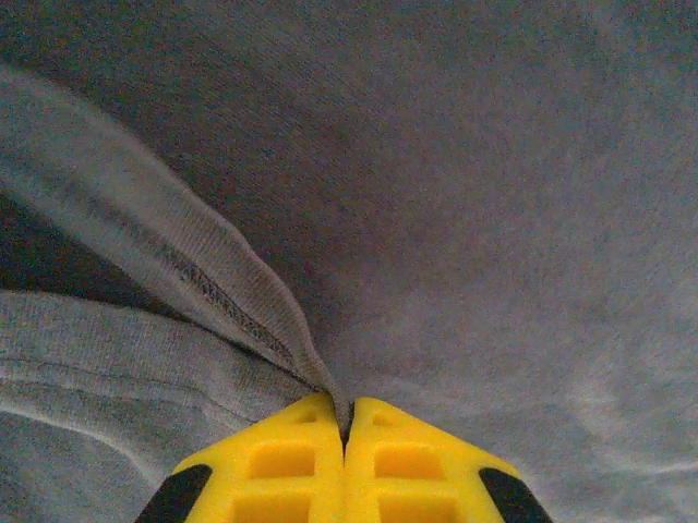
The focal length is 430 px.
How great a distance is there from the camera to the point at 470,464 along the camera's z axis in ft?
0.21

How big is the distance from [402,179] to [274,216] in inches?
1.39

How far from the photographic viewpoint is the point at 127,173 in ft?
0.34

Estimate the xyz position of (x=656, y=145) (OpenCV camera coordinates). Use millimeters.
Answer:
(87, -33, 117)

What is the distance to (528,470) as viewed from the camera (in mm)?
150

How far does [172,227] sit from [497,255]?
8.8 cm

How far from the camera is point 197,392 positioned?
0.12 metres

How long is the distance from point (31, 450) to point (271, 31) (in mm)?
138

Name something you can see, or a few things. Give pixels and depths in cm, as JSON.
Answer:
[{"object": "stitched hem", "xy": [217, 290], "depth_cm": 10.9}]

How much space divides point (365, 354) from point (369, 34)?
3.39 inches

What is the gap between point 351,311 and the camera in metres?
0.12

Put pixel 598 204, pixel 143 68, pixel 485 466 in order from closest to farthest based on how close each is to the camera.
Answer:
pixel 485 466
pixel 143 68
pixel 598 204

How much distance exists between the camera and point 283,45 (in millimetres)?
100

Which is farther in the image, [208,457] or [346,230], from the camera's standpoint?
[346,230]

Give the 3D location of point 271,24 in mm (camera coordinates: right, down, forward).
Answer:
(-16, -56, 99)

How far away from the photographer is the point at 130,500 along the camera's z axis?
134 millimetres

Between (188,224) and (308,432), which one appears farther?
(188,224)

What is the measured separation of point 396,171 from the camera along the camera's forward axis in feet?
0.37
